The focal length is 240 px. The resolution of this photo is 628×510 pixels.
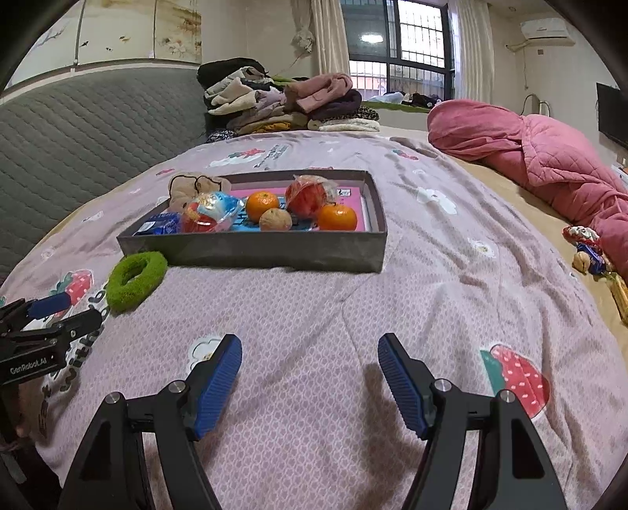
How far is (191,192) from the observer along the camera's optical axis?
28.9cm

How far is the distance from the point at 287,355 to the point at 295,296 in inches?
1.92

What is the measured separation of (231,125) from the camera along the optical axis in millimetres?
1163

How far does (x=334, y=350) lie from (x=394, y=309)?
0.167 feet

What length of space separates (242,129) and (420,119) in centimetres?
216.4

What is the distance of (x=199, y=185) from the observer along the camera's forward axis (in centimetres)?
29.4

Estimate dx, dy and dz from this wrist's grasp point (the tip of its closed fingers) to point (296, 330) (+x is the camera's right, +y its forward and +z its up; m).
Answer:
(-0.010, 0.020, 0.001)

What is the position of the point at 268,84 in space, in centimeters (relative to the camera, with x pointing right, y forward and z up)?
(-27.0, 114.2, 118.4)

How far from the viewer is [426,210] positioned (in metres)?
0.286

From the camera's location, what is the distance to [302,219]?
258 mm

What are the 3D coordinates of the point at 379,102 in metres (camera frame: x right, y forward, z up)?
(0.779, 2.163, 1.963)

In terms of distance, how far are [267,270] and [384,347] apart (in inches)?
4.96

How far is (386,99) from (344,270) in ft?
9.671

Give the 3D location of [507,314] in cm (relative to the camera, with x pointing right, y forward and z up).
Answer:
(15.2, 14.0, -3.1)

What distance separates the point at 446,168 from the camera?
1.492 feet

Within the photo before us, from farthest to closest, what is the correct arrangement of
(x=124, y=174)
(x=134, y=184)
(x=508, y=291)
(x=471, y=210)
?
(x=124, y=174), (x=134, y=184), (x=471, y=210), (x=508, y=291)

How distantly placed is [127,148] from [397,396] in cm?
111.5

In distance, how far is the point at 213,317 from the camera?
15.9 cm

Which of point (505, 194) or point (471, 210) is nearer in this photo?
point (471, 210)

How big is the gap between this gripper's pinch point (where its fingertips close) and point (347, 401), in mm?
38

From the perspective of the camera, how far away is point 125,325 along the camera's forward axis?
15.3cm

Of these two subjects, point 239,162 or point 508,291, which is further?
point 239,162

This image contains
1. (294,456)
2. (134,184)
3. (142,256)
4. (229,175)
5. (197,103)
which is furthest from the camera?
(197,103)

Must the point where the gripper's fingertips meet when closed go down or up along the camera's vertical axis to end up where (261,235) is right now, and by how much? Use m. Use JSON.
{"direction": "up", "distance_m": 0.068}

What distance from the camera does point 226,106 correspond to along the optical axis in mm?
1049

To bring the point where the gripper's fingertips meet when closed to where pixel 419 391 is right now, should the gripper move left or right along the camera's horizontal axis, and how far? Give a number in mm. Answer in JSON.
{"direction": "right", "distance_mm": 36}
